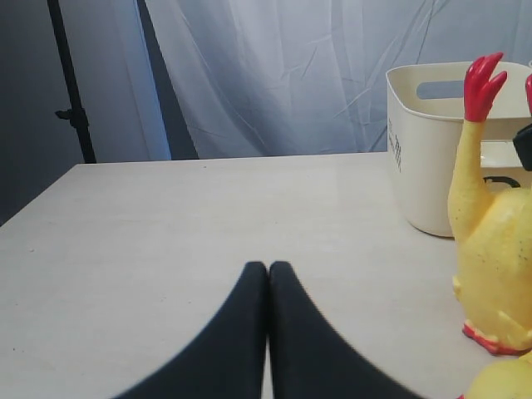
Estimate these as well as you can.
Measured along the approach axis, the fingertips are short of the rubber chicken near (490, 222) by 160 mm.
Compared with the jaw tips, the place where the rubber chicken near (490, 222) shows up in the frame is higher.
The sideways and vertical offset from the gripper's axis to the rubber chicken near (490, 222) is 157 mm right and 57 mm down.
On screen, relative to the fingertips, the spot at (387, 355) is lower.
